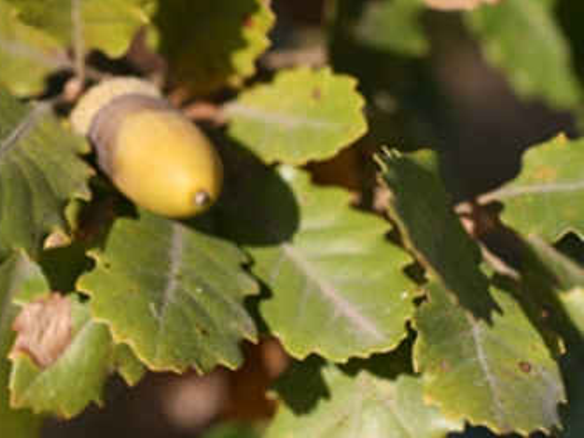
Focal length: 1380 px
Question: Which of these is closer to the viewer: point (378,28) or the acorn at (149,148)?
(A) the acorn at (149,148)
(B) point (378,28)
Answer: A

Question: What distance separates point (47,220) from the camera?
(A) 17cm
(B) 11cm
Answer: A

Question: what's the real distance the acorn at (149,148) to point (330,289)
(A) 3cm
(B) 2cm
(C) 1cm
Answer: A

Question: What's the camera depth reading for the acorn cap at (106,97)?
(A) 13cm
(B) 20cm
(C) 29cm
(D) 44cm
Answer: B

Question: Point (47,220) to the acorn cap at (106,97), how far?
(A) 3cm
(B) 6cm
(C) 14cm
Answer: A

